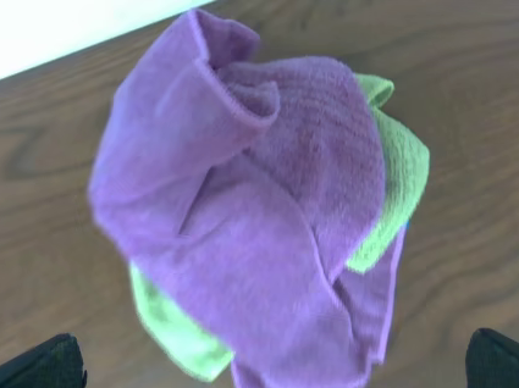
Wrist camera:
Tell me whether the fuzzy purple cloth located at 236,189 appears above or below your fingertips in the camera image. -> Above
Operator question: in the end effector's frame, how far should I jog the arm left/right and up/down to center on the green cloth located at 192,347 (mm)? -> 47 millimeters to the left; 106 millimeters down
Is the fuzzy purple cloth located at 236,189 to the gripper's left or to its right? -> Left
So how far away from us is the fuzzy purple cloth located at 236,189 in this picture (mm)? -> 228 millimeters
